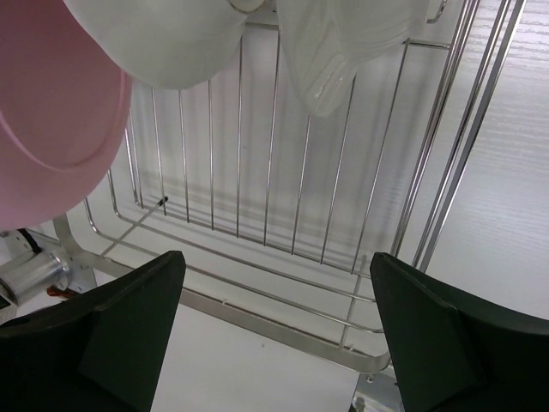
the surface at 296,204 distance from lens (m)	0.325
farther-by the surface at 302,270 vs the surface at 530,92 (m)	0.137
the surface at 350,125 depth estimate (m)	0.273
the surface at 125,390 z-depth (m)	0.094
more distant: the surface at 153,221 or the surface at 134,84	surface at 153,221
